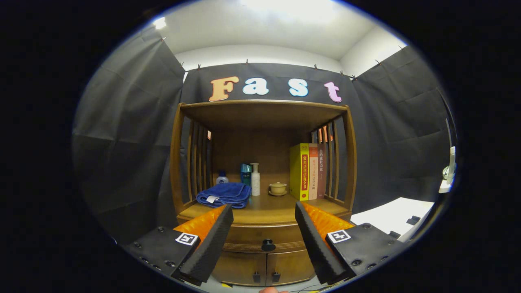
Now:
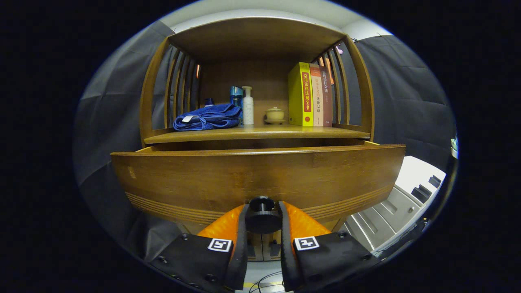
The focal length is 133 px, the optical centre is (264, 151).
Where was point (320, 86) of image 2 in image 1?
[316, 165]
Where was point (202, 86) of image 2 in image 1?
[214, 153]
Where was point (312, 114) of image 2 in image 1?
[308, 191]
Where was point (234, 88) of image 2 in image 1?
[244, 165]
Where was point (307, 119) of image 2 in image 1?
[303, 195]
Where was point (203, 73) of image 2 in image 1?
[214, 139]
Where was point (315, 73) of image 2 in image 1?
[313, 154]
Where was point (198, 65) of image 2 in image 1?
[209, 132]
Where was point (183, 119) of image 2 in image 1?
[207, 198]
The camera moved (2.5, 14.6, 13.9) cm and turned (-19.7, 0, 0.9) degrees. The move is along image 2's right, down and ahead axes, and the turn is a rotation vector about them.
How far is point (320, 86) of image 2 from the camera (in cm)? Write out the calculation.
Same point in image 1: (316, 165)
Lens distortion: too large to triangulate
Depth ≈ 39.1 cm
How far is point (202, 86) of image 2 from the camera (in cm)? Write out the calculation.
Same point in image 1: (214, 153)
Lens distortion: too large to triangulate
Depth ≈ 51.3 cm
